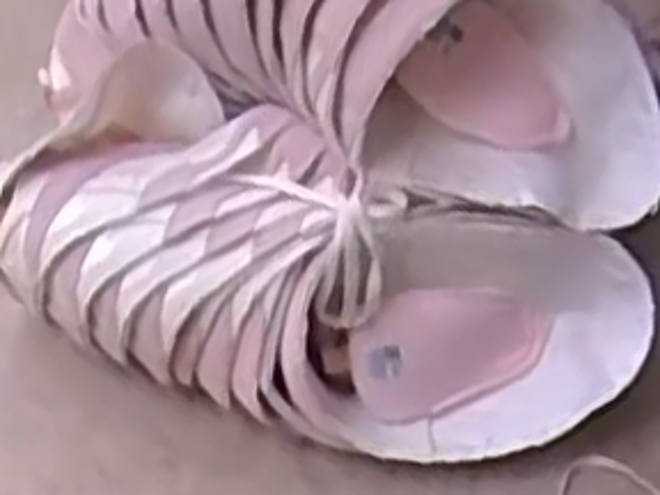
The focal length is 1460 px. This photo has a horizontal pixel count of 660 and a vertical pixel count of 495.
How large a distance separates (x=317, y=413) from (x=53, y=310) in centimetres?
18.5

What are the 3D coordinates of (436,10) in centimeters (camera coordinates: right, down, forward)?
(6.2, -13.8, 86.9)

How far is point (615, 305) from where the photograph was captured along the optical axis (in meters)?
0.918

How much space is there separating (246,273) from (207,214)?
49mm

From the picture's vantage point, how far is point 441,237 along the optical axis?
35.57 inches

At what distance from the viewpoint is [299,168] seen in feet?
2.963

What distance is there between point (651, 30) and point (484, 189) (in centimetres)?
23.9

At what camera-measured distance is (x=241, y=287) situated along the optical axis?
0.871 metres

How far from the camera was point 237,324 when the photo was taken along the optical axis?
2.901ft

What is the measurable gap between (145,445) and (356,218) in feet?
0.702

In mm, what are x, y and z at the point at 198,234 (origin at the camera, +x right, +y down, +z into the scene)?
(-80, -8, 887)

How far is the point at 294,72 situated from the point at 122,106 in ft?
0.431

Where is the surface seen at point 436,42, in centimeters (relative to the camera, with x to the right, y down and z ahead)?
(6.5, -12.5, 90.8)

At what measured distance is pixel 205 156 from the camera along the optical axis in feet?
3.007

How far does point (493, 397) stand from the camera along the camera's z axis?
3.021 ft

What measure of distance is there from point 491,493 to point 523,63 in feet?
0.911

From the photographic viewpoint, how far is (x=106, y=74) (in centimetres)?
93.1

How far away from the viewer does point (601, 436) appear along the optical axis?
943 mm
